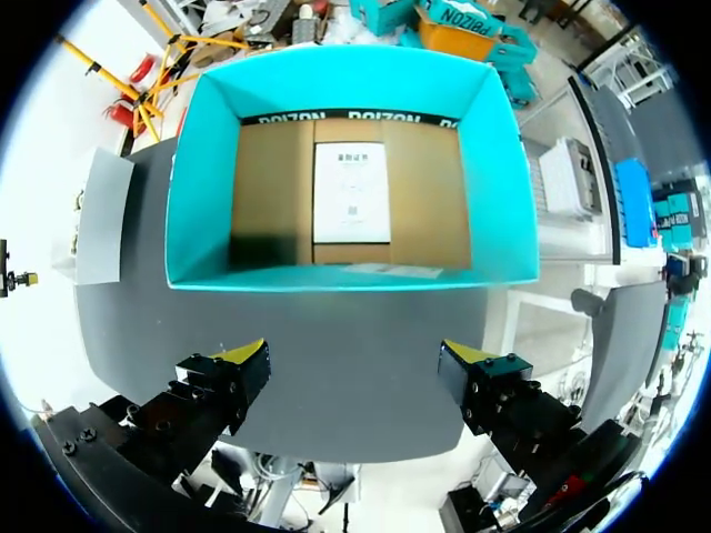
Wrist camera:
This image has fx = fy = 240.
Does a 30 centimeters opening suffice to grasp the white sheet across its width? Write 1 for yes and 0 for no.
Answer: 1
